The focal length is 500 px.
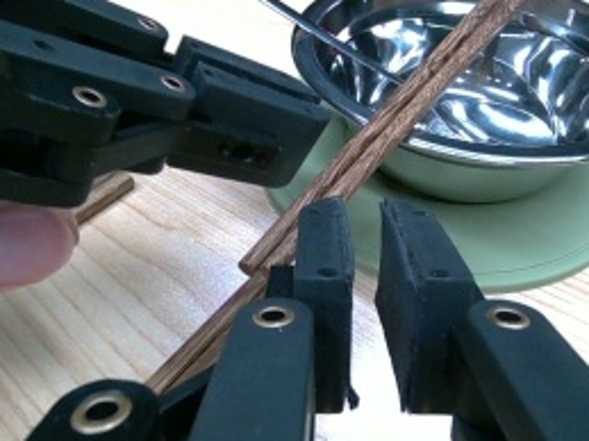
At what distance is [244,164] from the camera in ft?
0.404

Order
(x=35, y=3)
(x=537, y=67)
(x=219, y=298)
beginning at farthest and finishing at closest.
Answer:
(x=537, y=67), (x=219, y=298), (x=35, y=3)

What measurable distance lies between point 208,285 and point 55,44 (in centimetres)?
10.1

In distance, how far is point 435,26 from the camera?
226 mm

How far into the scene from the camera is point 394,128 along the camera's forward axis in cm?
12.1

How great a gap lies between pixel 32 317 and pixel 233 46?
184mm

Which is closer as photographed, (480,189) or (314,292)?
(314,292)

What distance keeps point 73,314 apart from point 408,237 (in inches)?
5.18

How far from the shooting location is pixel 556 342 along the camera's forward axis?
0.058m

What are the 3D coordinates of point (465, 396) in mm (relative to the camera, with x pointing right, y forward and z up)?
(23, 66, -24)

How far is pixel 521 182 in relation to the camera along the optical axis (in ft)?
0.546

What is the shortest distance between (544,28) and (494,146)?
4.33 inches

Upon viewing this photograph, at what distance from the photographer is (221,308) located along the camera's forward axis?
0.158m

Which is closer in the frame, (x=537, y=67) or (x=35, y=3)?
(x=35, y=3)

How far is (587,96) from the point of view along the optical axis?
0.626 feet

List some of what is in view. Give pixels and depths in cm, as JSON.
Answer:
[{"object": "shiny steel bowl", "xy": [512, 67], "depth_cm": 21.7}, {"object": "round green mat", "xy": [546, 237], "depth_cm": 17.5}]

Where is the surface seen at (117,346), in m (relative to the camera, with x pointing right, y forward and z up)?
(-0.056, 0.159, -0.040)

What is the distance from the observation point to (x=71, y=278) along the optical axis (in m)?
0.178
